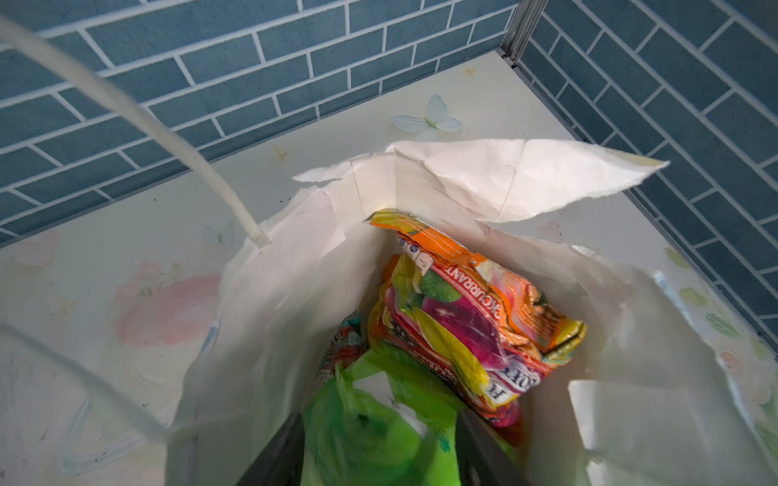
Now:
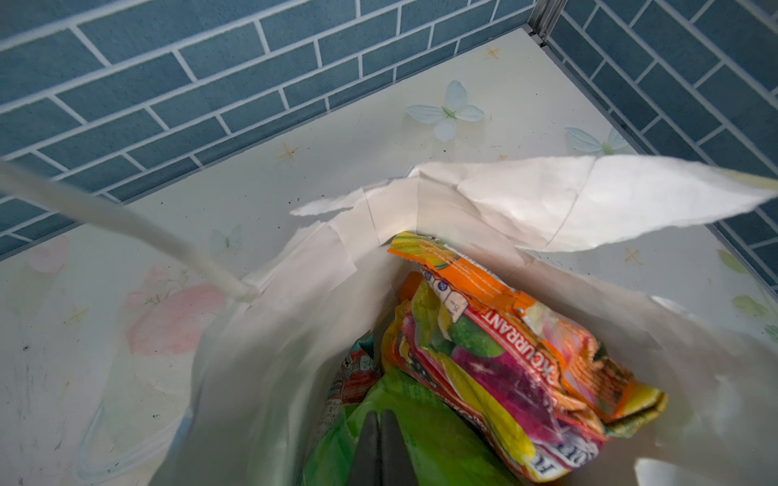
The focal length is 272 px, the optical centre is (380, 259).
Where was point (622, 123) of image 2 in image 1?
[584, 138]
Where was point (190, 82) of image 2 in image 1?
[188, 85]
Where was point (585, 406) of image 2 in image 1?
[527, 340]
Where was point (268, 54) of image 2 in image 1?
[263, 63]
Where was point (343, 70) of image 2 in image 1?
[332, 81]
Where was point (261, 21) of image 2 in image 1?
[259, 33]
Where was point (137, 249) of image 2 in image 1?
[129, 243]
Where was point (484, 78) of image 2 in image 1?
[462, 93]
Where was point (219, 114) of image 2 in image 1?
[214, 117]
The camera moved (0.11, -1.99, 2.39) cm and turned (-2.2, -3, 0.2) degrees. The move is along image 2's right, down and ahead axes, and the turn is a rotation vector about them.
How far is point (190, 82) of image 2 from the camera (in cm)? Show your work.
In image 1: (188, 85)
Lens distortion: small, but non-square pixels can throw off triangulation
Depth by eye ~ 31.4 cm
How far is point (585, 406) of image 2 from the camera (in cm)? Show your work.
In image 1: (527, 340)
Lens distortion: small, but non-square pixels can throw off triangulation
Depth by eye ~ 9.4 cm
